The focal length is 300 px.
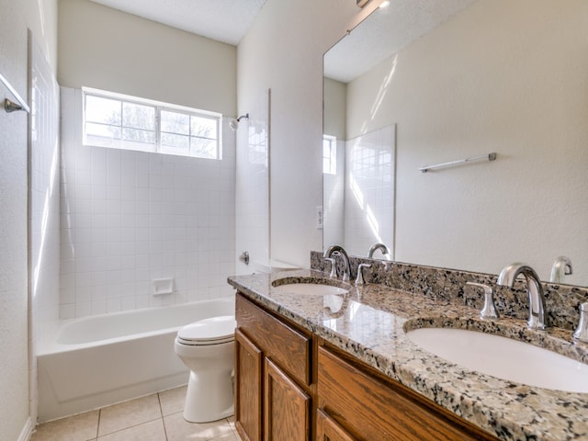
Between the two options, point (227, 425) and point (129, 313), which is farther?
point (129, 313)

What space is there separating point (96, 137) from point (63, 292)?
127cm

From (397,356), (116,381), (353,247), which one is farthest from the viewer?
(116,381)

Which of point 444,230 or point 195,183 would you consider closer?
point 444,230

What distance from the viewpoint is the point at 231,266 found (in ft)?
9.83

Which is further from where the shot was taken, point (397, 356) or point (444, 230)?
point (444, 230)

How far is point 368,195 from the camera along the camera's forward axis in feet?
4.71

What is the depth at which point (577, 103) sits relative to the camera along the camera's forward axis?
75cm

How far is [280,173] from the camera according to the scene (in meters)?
2.18

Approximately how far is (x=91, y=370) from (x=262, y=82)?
7.81ft

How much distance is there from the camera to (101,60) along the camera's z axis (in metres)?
2.40

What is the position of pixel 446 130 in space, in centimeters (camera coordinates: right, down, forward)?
(55, -32, 107)

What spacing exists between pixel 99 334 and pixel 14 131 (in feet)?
5.39

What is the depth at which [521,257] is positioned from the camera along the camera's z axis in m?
0.86

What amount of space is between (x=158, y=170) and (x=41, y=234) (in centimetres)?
104

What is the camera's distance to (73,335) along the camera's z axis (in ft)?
7.26

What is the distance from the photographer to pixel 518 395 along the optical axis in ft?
1.49

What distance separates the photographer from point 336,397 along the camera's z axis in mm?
763

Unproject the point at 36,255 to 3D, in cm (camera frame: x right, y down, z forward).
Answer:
(-148, 20, 169)

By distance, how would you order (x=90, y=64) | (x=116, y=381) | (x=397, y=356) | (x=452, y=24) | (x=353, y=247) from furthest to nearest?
(x=90, y=64)
(x=116, y=381)
(x=353, y=247)
(x=452, y=24)
(x=397, y=356)

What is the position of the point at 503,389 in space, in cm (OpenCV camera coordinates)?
(34, 27, 47)

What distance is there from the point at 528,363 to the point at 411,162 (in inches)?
30.8

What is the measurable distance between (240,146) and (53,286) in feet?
6.14
